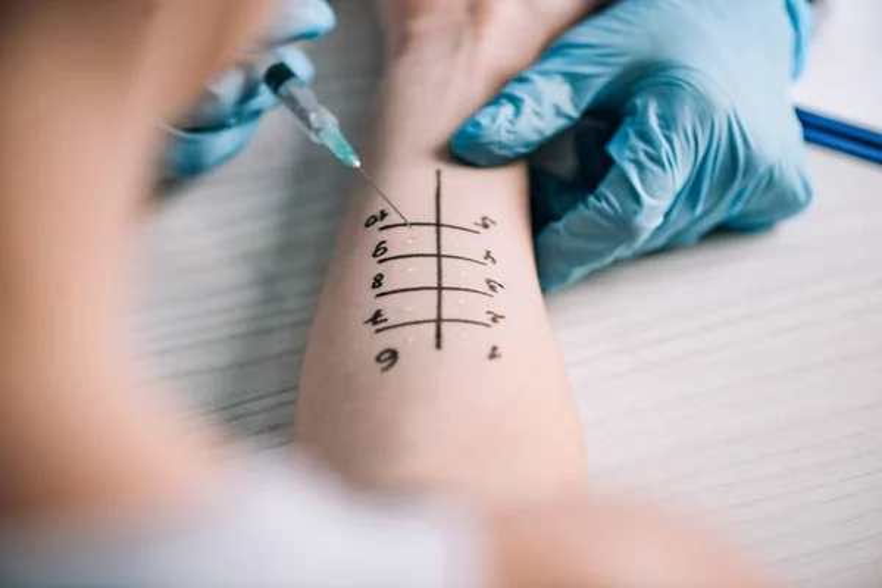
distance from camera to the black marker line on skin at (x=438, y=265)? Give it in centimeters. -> Maybe 56.3 cm.
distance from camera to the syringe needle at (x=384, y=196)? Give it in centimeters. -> Maybe 59.7 cm.
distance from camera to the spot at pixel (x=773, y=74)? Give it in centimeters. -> Maybe 63.8 cm.
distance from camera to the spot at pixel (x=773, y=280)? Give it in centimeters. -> Maybe 61.9 cm.
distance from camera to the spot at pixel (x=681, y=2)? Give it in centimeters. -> Maybe 63.6 cm.
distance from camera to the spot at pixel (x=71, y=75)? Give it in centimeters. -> Maybe 35.1 cm.
